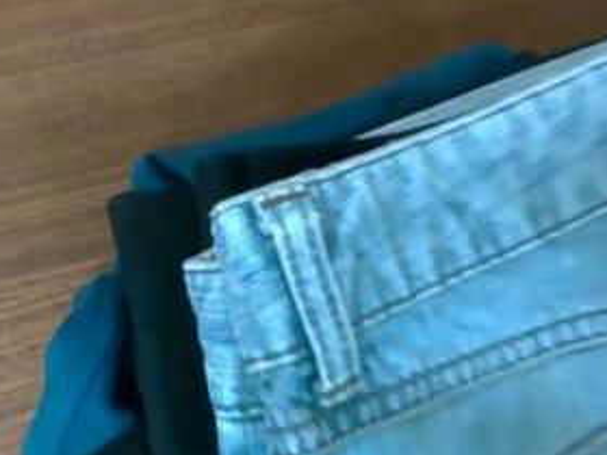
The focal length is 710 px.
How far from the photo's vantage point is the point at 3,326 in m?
0.230

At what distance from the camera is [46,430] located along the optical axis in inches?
7.65

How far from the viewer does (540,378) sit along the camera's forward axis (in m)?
0.190

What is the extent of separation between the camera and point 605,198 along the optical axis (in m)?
0.193

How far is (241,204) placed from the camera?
163 mm

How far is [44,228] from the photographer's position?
24.4 centimetres

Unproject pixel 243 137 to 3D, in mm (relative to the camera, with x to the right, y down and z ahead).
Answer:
(-22, -33, 263)

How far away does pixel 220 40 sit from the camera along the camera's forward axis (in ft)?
0.936

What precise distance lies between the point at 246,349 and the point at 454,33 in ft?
0.663

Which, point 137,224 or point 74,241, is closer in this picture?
point 137,224

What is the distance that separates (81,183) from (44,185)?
0.042ft

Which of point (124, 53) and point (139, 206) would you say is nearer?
point (139, 206)

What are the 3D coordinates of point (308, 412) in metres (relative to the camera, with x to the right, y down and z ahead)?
(0.001, 0.045, 0.168)

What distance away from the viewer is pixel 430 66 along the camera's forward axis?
11.09 inches

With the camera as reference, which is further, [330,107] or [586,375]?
[330,107]

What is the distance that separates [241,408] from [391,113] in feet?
0.418

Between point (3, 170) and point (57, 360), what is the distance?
0.288 feet
